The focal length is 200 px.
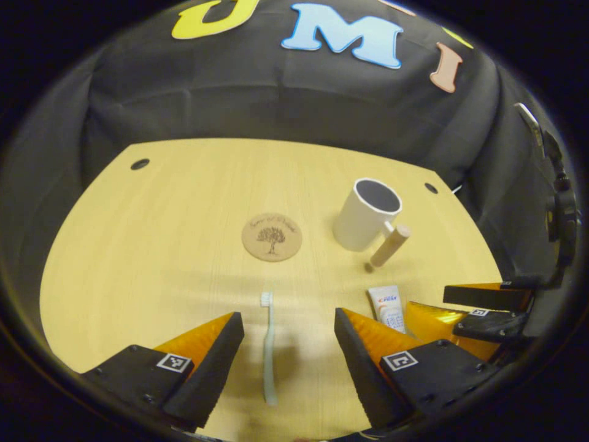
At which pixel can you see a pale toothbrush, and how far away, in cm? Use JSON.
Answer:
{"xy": [268, 344], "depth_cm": 20.0}

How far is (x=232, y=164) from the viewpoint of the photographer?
0.487 meters

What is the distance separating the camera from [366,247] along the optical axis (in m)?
0.332

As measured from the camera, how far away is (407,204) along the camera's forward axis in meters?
0.494

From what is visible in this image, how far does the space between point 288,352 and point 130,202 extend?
47.0cm

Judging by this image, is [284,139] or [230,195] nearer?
[230,195]

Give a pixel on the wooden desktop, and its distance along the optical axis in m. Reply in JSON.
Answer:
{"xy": [154, 245], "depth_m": 0.279}

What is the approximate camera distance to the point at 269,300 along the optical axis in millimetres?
250

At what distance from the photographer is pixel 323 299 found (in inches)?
10.30

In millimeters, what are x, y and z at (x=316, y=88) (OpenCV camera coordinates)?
(84, -535, 546)

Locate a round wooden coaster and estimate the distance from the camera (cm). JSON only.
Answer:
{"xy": [272, 236], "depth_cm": 33.1}

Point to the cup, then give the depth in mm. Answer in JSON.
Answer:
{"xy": [365, 211], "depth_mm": 276}

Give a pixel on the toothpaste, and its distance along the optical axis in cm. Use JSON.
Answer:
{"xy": [388, 306], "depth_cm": 23.6}

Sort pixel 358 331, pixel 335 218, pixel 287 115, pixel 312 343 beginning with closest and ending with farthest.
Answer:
pixel 358 331 → pixel 312 343 → pixel 335 218 → pixel 287 115

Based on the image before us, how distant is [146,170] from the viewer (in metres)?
0.429

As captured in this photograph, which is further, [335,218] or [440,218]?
[440,218]

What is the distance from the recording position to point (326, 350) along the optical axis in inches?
8.05

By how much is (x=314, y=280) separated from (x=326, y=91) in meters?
0.692

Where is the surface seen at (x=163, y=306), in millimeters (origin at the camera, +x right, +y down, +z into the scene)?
(-184, 134, 206)

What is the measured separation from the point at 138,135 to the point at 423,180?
1.212m

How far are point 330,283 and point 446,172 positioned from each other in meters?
0.993

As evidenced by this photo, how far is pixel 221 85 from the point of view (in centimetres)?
50.2
